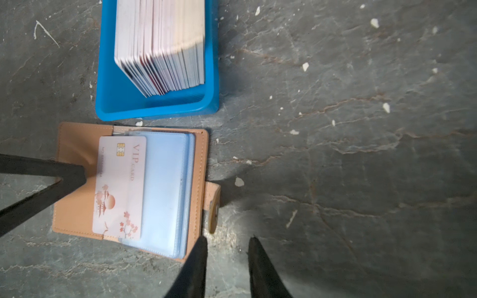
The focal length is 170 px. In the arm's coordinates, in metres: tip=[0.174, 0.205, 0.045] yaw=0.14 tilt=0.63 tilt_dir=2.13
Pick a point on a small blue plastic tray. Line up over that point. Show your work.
Small blue plastic tray: pixel (121, 102)
Spot straight below the gripper: (244, 223)
Offset right in the picture ≈ -0.097 m
Offset up in the picture ≈ 0.090 m
Picture right, in the arm's axes = (cos(yaw), sin(yaw)) = (cos(0.14), sin(0.14)) = (0.990, 0.140)
Picture up, in the arm's axes = (-sin(yaw), cos(yaw)) = (-0.140, 0.990)
Move = offset right × picture right + offset up × picture up = -0.097 × (0.990, 0.140) + 0.090 × (-0.140, 0.990) = (-0.109, 0.076) m
Goal = tip + move = (0.174, 0.205) + (-0.109, 0.076) = (0.065, 0.281) m
Distance to move = √((-0.109)² + 0.076²) = 0.133 m
Lined up to begin with (within 0.02 m)? 0.133 ≥ 0.02, so no
